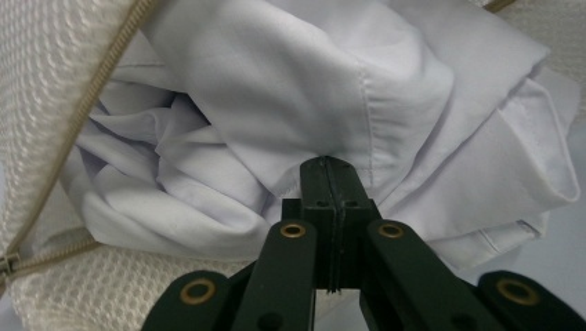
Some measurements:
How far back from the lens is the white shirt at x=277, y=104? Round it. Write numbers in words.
Nine centimetres
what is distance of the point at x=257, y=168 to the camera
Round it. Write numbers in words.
Eleven centimetres
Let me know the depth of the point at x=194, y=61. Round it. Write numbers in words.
Nine centimetres
